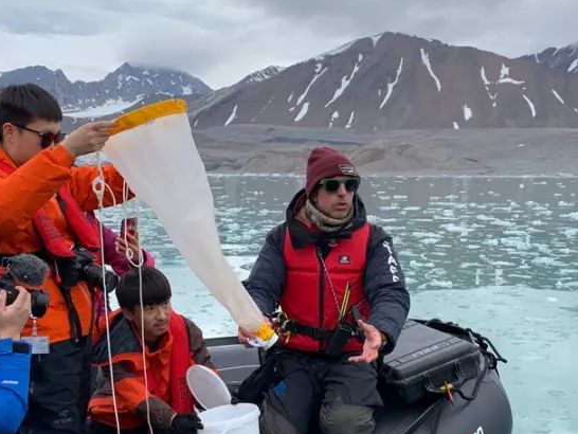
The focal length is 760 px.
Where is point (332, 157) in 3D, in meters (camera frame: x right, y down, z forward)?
(0.18, -0.24, 3.10)

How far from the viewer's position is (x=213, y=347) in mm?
4258

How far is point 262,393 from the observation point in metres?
3.33

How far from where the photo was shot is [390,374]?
3.36 meters

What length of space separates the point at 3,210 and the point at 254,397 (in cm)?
150

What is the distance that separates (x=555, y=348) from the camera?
6048mm

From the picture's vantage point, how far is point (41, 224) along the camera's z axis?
2.55m

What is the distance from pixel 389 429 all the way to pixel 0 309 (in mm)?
1770

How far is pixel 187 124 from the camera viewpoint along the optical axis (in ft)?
7.97

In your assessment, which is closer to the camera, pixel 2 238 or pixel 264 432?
pixel 2 238

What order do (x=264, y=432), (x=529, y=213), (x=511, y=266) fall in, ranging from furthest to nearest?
(x=529, y=213) → (x=511, y=266) → (x=264, y=432)

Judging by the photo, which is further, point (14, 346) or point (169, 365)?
point (169, 365)

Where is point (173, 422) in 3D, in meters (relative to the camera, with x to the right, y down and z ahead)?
(-0.43, 0.77, 2.81)

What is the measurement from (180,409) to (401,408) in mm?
1020

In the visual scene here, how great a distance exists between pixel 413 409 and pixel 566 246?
9820 millimetres

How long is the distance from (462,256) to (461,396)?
310 inches

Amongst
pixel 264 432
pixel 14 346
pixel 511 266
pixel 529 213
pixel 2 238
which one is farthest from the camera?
pixel 529 213

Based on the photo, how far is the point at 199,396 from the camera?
2.96m

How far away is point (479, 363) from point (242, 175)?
2010 inches

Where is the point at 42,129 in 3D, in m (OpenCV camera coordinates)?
(-0.83, -0.29, 2.60)

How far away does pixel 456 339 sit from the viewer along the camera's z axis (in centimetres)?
396

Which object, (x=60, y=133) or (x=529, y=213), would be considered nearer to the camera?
(x=60, y=133)

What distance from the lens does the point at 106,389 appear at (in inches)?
118
